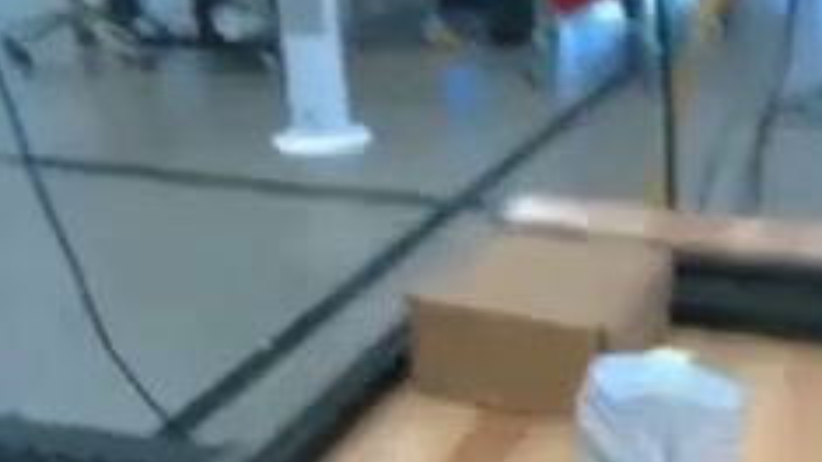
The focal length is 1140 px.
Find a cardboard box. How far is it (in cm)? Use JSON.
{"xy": [557, 299], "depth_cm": 56.3}
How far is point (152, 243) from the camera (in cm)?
279.9
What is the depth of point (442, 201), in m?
2.999
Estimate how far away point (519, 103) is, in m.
3.806
